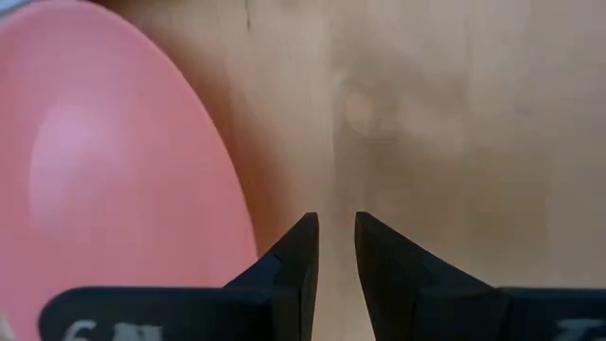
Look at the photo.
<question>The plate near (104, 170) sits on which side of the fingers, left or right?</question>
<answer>Left</answer>
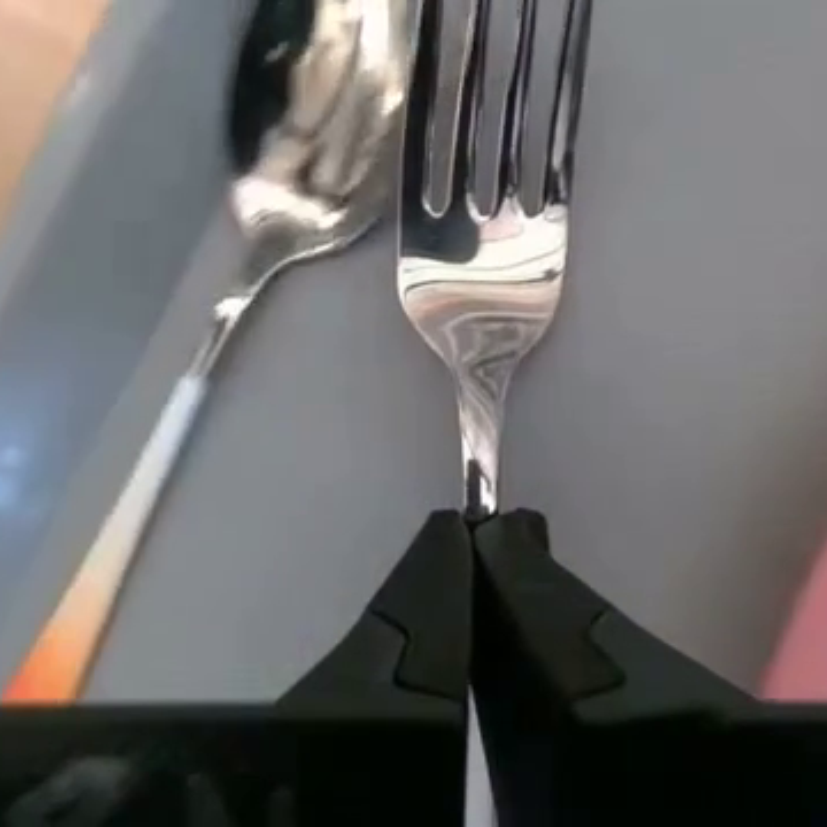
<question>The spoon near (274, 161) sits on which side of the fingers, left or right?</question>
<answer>Left</answer>
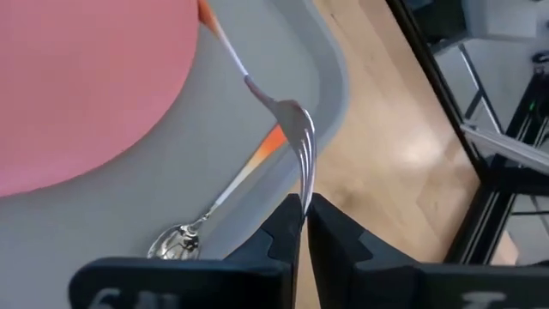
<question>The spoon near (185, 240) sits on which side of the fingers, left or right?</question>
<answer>Left</answer>
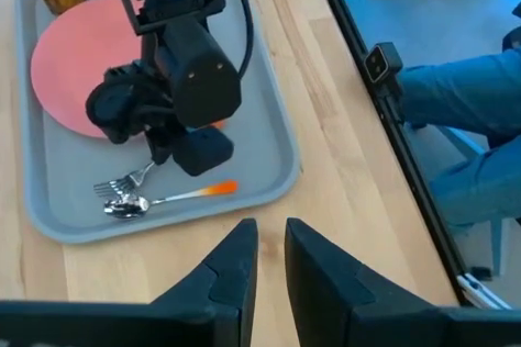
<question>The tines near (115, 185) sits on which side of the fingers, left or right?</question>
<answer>Left</answer>
